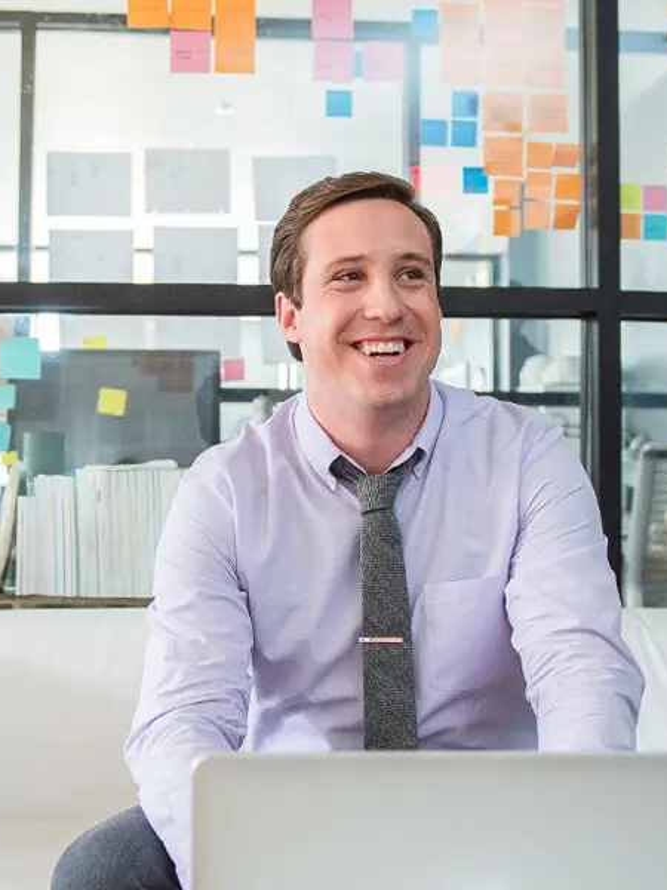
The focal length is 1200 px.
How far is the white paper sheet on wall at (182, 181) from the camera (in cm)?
260.2
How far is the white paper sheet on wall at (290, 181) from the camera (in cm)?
261.3
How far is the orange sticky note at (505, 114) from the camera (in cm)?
265.4
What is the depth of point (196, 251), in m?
2.582
